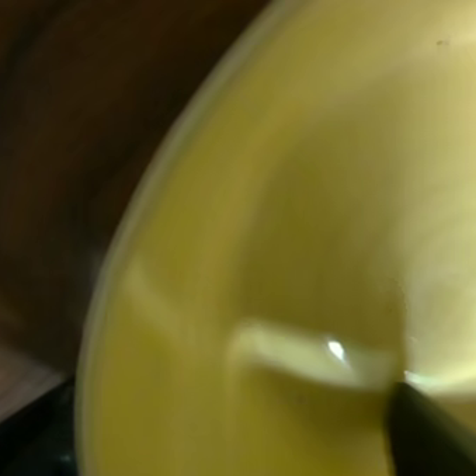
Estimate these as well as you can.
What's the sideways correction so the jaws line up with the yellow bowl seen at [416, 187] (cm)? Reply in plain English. Lining my fingers up with the yellow bowl seen at [416, 187] takes a sideways move of 3.2 centimeters right.
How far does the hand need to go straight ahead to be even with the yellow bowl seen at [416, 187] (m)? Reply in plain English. Ignoring sideways offset, the yellow bowl seen at [416, 187] is ahead of the fingertips along the approach axis by 0.006 meters.
